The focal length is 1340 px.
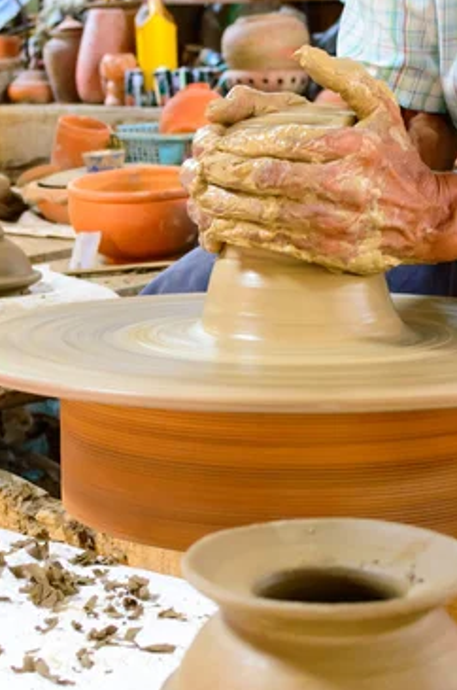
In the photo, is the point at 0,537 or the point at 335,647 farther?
the point at 0,537

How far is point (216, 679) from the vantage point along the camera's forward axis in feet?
3.61

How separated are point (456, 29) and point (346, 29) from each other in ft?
1.16

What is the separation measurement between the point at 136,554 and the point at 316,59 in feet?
2.75

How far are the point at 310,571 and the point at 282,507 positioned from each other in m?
0.53

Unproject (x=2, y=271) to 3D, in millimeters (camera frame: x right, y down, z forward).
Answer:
(-537, -175, 3217)

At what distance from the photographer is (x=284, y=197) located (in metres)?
1.73

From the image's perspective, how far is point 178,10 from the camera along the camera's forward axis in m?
7.89

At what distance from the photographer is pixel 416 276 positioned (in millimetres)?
2624

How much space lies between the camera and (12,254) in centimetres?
325

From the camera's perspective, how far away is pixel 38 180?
546 centimetres

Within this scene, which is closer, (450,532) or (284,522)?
(284,522)

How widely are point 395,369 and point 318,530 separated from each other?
52 cm

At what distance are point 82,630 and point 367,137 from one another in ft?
2.43

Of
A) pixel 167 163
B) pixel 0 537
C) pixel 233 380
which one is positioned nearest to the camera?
pixel 233 380

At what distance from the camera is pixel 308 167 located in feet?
5.62

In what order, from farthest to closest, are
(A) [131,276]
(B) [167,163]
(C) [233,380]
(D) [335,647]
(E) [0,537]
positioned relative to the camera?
(B) [167,163], (A) [131,276], (E) [0,537], (C) [233,380], (D) [335,647]

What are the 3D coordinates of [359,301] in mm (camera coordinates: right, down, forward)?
(178, -59, 1814)

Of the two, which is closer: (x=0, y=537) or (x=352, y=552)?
(x=352, y=552)

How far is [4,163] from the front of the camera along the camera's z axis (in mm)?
7650

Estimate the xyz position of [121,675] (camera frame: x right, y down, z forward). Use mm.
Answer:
(-127, 394, 1595)

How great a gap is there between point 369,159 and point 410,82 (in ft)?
3.11

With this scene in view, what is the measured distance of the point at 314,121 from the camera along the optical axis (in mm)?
1794
